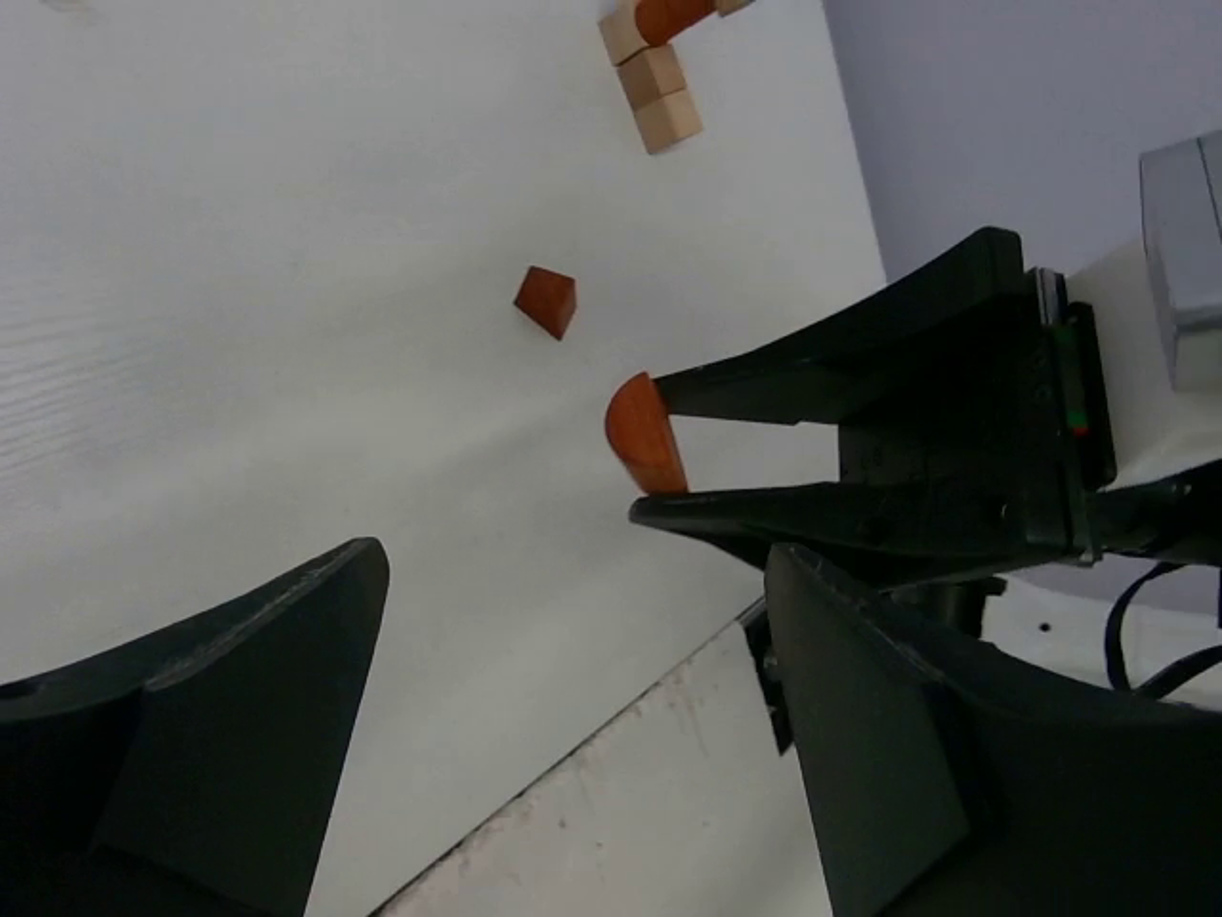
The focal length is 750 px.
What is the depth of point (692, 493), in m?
0.230
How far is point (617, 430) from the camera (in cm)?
23.1
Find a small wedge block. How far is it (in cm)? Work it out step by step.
Position in the image: (547, 300)
Endpoints: (521, 288), (573, 312)
Span in pixels = sqrt((573 - 521)^2 + (312 - 288)^2) = 57 px
Real span: about 3.4 cm
Distance from the camera = focal length * real span / span in pixels = 750 * 3.4 / 57 = 44.7 cm
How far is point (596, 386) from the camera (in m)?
0.482
